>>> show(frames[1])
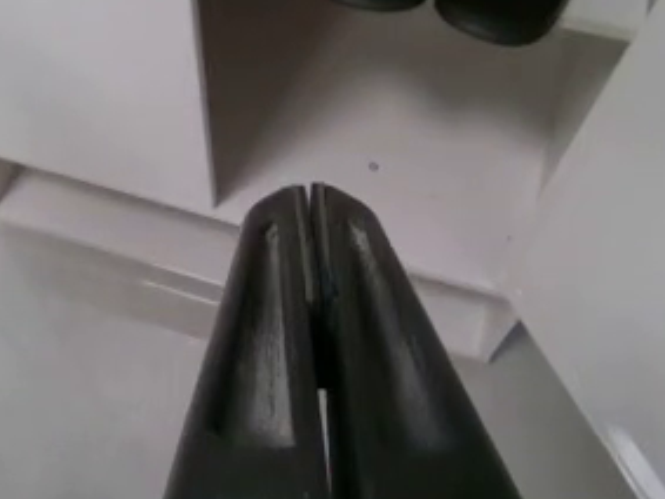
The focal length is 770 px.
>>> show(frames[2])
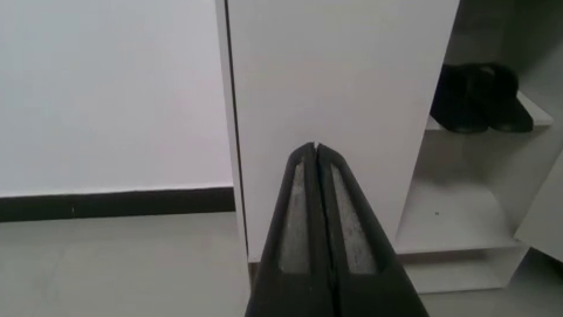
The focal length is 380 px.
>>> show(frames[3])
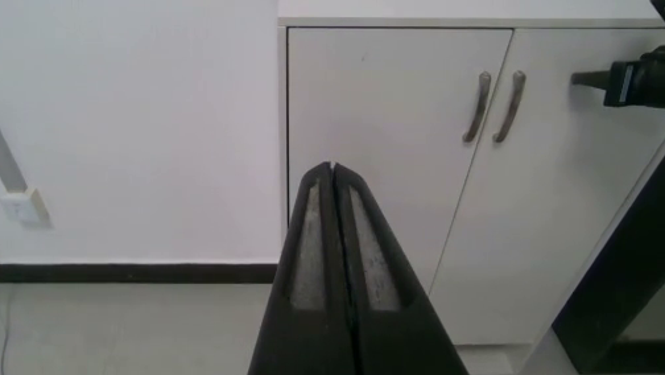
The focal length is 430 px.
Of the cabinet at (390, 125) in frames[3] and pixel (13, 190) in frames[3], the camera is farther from pixel (13, 190) in frames[3].
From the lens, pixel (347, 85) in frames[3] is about 45.9 centimeters away.
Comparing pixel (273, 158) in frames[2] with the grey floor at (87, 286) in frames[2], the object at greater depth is the grey floor at (87, 286) in frames[2].
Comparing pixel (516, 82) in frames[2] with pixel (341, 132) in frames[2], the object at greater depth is pixel (516, 82) in frames[2].
